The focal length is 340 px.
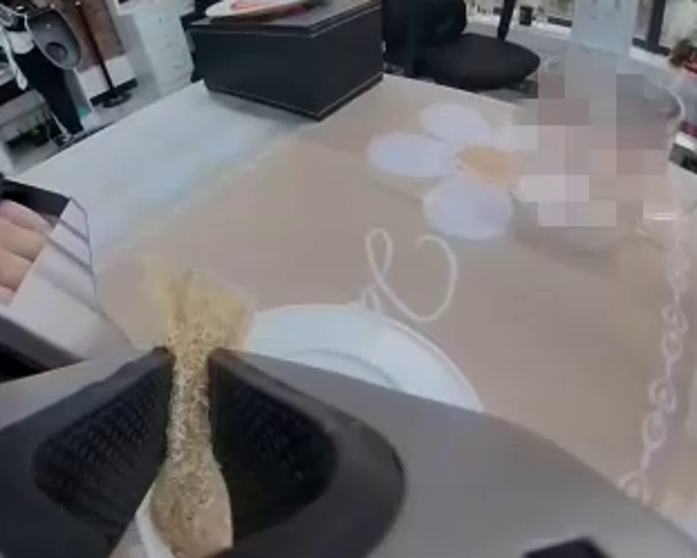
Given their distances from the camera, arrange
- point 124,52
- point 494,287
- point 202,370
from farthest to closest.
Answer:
point 124,52 > point 494,287 > point 202,370

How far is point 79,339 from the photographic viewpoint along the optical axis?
0.110m

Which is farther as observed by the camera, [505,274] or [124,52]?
[124,52]

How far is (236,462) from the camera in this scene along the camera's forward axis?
0.106 m

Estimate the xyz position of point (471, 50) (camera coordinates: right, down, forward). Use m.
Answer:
(0.607, -0.911, 1.333)

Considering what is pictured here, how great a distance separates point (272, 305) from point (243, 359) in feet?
0.292

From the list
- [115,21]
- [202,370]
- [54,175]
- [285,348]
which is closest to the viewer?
[202,370]

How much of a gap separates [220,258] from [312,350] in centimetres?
8.7

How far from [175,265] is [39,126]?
9.404ft

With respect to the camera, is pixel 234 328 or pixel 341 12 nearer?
pixel 234 328

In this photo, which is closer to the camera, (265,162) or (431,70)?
(265,162)

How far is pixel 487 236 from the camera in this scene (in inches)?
9.04

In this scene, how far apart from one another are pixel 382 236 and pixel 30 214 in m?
0.209

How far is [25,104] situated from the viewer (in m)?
1.491

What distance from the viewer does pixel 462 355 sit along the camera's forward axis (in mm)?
182

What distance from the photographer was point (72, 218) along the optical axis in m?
0.127

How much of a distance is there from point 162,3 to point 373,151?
113.58 inches

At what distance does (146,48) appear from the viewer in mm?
1905

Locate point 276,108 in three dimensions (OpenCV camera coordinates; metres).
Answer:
(-0.068, -0.184, 0.337)

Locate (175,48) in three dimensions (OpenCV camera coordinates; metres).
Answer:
(-1.285, -1.887, 2.090)

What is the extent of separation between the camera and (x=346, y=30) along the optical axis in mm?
279

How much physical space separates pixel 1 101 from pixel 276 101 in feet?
9.050

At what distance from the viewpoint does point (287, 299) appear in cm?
19.8
